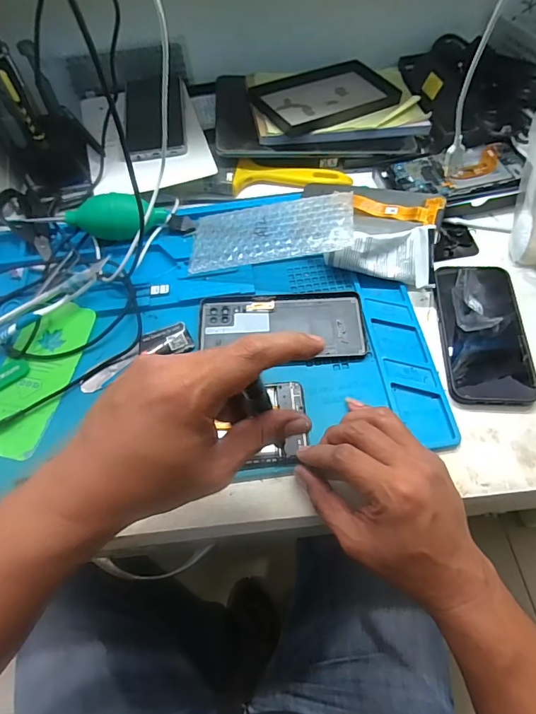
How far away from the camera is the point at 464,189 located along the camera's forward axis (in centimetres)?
48.2

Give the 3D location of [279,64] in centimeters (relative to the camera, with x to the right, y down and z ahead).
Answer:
(1.7, -43.4, 62.1)

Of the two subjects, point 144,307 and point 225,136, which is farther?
point 225,136

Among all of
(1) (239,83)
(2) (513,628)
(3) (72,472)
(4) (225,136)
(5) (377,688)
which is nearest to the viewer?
(3) (72,472)

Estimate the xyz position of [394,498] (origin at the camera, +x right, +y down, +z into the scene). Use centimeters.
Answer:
(8.2, 9.2, 27.1)

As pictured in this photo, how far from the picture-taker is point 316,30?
1.972 feet

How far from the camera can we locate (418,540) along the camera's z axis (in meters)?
0.274

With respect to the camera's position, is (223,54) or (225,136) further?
(223,54)

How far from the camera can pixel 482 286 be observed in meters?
0.517

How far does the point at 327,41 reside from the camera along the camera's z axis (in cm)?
60.8

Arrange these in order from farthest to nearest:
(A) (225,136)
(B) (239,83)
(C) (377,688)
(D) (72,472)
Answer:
(B) (239,83), (A) (225,136), (C) (377,688), (D) (72,472)

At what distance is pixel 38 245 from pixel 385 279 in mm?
384

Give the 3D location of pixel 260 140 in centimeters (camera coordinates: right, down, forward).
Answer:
(-0.9, -25.8, 49.8)

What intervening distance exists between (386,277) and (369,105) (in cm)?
26.4

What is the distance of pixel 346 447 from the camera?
301 mm

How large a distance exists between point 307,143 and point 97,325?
326 millimetres

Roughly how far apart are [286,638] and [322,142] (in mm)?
600

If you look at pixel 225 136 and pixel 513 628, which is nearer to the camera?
pixel 513 628

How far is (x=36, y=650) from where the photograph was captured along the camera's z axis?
0.481 m

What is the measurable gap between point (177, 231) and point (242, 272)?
10.5 cm

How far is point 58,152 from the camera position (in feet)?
1.630

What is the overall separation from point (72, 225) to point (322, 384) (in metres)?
0.324

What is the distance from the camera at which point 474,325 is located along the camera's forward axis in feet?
1.995
